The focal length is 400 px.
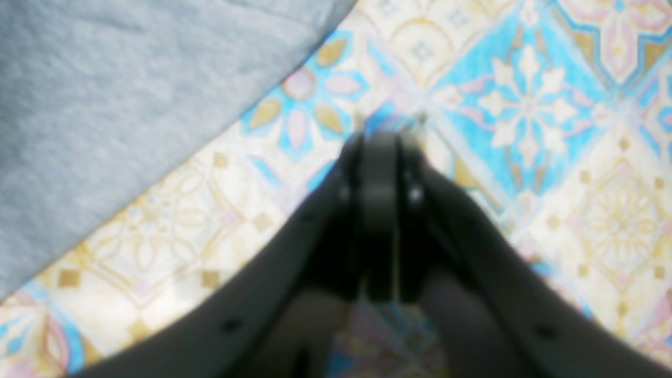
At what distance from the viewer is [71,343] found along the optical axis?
6.97 inches

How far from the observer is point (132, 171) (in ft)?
0.600

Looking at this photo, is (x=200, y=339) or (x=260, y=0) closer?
(x=200, y=339)

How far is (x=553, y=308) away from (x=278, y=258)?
0.047 metres

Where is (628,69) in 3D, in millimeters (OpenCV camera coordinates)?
(177, -72, 220)

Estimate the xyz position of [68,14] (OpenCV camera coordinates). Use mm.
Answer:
(-111, -73, 182)

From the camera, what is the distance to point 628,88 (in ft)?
0.720

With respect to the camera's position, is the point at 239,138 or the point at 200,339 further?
the point at 239,138

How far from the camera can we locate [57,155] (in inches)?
7.05

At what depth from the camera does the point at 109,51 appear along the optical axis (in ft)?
0.602

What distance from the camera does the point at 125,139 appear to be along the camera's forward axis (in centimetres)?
18.3

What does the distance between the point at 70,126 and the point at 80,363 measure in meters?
0.097

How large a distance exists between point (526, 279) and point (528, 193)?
0.163 metres

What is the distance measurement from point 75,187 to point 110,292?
0.045 m

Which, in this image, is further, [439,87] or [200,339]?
[439,87]

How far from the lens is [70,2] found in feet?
0.597

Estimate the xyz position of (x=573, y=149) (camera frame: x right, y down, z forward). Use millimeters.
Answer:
(136, -22, 214)

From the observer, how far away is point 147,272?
182 millimetres

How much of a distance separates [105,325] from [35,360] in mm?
27

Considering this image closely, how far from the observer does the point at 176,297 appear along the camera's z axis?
0.183m

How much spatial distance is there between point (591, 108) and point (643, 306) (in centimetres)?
12.1
